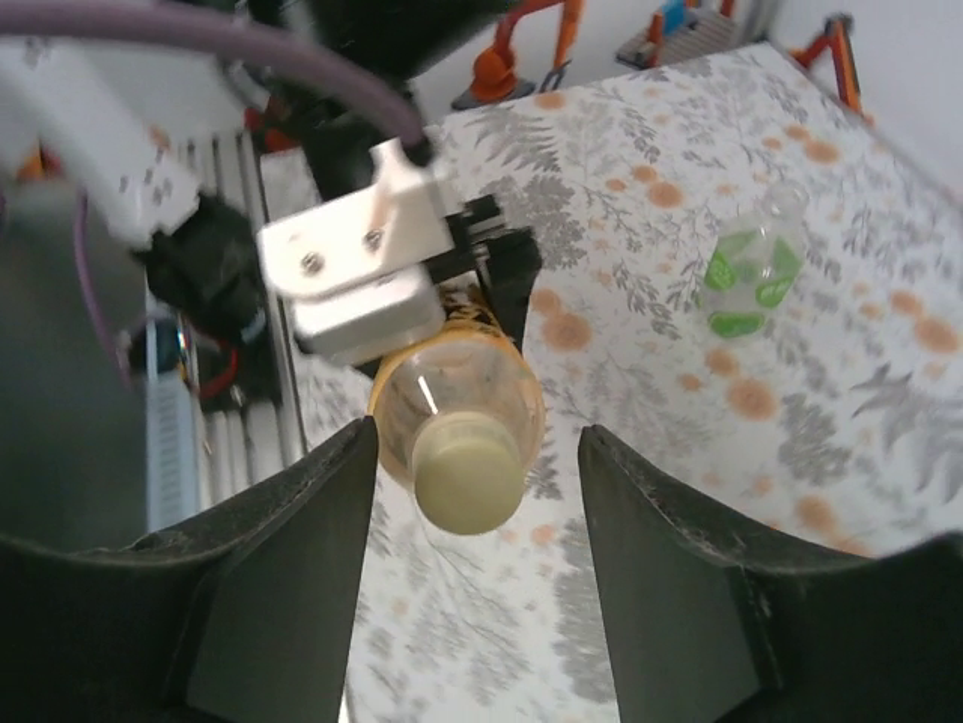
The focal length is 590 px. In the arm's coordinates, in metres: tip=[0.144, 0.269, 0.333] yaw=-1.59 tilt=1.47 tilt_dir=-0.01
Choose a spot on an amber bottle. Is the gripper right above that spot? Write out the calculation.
Amber bottle: at (453, 395)
Going straight down, the gripper lands at: (478, 446)
Error right in the image ≈ -0.009 m
Error up in the image ≈ 0.027 m
Image right, in the arm's axes = (cos(yaw), sin(yaw)) = (cos(-1.59), sin(-1.59)) = (-0.019, -1.000)
Image up, in the arm's axes = (-sin(yaw), cos(yaw)) = (1.000, -0.019)
Move = error right · image right + error up · image up = -0.009 · (-0.019, -1.000) + 0.027 · (1.000, -0.019) = (0.027, 0.008) m
Target = tip + move = (0.144, 0.269) + (0.027, 0.008) = (0.171, 0.277) m
Distance to move = √(0.027² + 0.008²) = 0.028 m
Lined up (within 0.02 m)? 0.028 ≥ 0.02, so no
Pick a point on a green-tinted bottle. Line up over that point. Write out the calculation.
Green-tinted bottle: at (748, 271)
Going straight down, the gripper lands at: (478, 446)
Error right in the image ≈ 0.197 m
Error up in the image ≈ 0.252 m
Image right, in the arm's axes = (cos(yaw), sin(yaw)) = (cos(-1.59), sin(-1.59)) = (-0.019, -1.000)
Image up, in the arm's axes = (-sin(yaw), cos(yaw)) = (1.000, -0.019)
Move = error right · image right + error up · image up = 0.197 · (-0.019, -1.000) + 0.252 · (1.000, -0.019) = (0.248, -0.202) m
Target = tip + move = (0.144, 0.269) + (0.248, -0.202) = (0.392, 0.067) m
Distance to move = √(0.248² + (-0.202)²) = 0.320 m
Lined up before the move (within 0.02 m)? 0.320 ≥ 0.02, so no
